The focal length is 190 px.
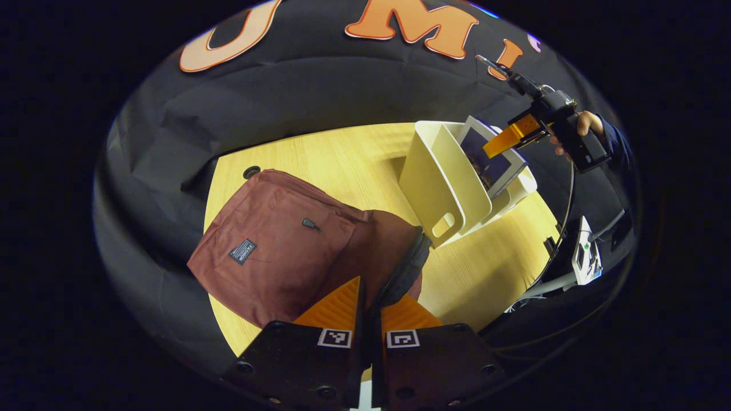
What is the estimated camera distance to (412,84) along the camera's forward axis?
0.42 metres

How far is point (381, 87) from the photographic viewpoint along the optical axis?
406 mm

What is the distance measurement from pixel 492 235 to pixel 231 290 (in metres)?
0.62

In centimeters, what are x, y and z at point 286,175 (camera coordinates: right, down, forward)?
(-13.9, -6.8, 30.0)

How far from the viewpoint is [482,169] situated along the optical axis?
32.6cm

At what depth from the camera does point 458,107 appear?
54.3 centimetres

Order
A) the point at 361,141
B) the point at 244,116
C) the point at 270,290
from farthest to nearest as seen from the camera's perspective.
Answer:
1. the point at 361,141
2. the point at 244,116
3. the point at 270,290

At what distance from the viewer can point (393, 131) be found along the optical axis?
59.1 cm

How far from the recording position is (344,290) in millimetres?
118

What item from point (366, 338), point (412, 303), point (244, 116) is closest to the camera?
point (366, 338)

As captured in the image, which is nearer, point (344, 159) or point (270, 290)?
point (270, 290)

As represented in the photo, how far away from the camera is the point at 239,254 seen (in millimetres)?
247

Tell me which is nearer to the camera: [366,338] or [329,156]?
[366,338]

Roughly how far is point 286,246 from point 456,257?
35.8 centimetres

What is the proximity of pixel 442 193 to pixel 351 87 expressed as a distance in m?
0.38

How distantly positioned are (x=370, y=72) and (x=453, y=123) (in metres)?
0.26

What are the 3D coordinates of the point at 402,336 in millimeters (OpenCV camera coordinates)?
(17, 66, 63)

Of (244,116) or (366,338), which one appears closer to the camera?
(366,338)

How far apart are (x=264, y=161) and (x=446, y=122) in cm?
48.6

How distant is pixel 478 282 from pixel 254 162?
0.69 m

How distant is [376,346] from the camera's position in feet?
0.20

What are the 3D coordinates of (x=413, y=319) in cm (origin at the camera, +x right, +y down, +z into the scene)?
(2.7, 7.0, 8.2)

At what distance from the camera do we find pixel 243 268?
0.781 ft
